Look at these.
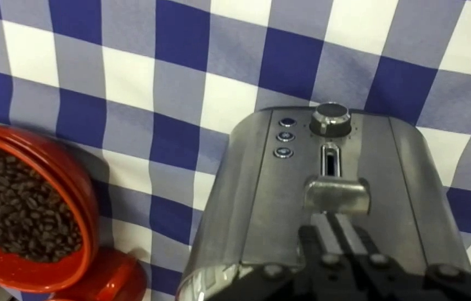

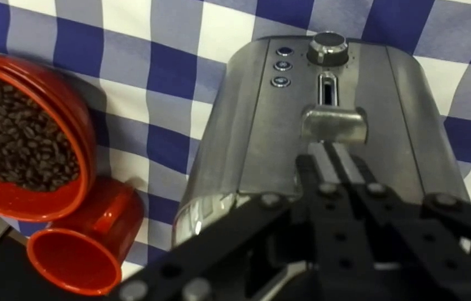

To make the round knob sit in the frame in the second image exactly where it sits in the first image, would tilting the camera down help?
No.

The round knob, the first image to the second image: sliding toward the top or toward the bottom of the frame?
Toward the top.

